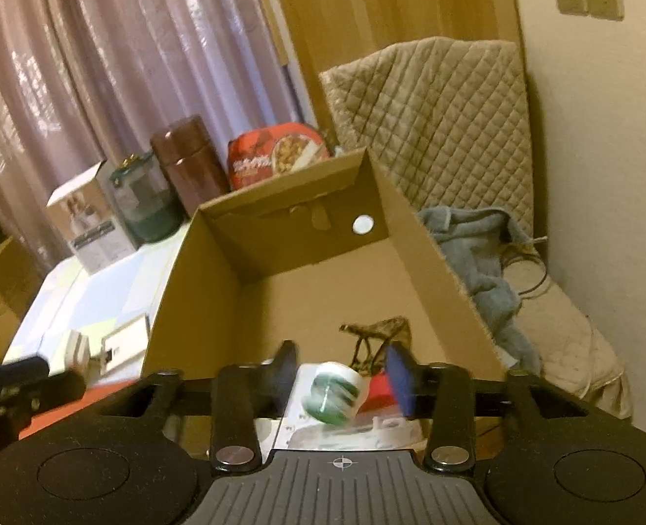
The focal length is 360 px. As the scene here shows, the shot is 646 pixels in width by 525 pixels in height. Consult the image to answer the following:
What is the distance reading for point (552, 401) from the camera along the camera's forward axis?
0.072 m

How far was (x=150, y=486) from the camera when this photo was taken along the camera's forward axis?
0.153ft

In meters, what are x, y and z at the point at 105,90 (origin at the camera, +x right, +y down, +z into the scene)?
(-0.914, -0.709, 1.221)

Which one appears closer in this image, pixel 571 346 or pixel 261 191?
pixel 261 191

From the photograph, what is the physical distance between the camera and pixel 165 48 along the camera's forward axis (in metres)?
1.196

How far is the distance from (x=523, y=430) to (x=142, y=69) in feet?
5.462

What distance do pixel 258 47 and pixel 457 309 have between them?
1417 millimetres

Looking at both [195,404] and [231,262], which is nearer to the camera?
[195,404]

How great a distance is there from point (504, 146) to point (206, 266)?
0.629m

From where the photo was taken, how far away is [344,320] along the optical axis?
0.386 meters

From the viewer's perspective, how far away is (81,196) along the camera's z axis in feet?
1.925

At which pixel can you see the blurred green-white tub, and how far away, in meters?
(336,393), 0.131 meters

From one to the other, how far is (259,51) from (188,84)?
1.025 ft

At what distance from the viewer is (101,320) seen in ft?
1.751

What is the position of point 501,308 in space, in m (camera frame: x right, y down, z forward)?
(0.353, 0.093, 0.671)

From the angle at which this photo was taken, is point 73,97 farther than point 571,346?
Yes

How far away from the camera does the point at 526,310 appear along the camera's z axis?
68.0 cm

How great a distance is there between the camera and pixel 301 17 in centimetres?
57.1
